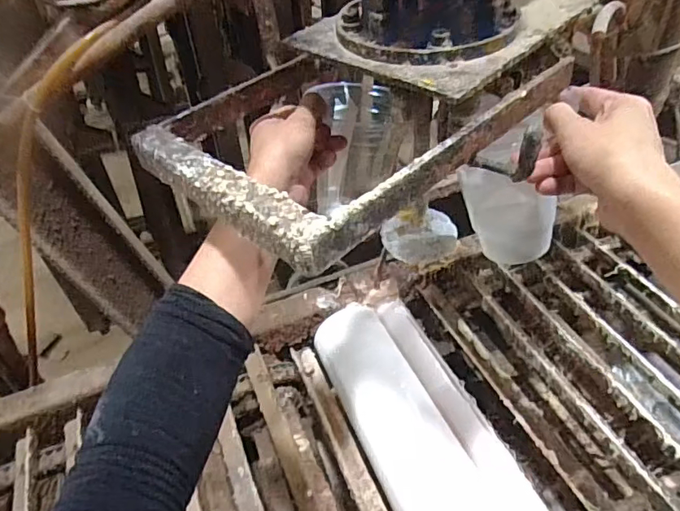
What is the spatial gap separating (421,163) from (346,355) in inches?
19.45

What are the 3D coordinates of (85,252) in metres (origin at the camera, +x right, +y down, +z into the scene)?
(-0.564, -0.006, 1.140)

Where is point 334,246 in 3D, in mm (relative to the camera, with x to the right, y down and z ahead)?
(-3, -5, 282)

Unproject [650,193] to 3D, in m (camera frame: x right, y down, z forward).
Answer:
(0.183, -0.037, 0.304)

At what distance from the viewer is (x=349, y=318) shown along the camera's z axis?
81.1 centimetres

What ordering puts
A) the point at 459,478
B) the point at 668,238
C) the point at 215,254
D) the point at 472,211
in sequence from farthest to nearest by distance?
1. the point at 459,478
2. the point at 472,211
3. the point at 215,254
4. the point at 668,238

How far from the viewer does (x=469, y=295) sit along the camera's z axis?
854mm

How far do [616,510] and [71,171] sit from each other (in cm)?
103.9

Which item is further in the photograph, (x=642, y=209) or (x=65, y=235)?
(x=65, y=235)

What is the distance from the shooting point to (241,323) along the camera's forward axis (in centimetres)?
34.7

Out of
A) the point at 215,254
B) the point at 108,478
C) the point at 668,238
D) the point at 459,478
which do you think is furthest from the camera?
the point at 459,478

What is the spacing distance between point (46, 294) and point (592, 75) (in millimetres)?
1768

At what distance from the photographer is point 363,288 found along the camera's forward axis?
85.4 centimetres

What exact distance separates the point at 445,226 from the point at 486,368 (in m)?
0.294

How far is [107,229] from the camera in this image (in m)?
1.126

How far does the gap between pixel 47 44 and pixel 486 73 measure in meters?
0.586

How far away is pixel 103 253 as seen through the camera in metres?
1.160

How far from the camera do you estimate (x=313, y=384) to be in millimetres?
769

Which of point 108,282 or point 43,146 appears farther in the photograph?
point 108,282

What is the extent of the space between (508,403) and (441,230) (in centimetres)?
29.0

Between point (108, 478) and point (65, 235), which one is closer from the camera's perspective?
point (108, 478)

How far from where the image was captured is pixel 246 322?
0.359 metres

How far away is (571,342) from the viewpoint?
29.69 inches
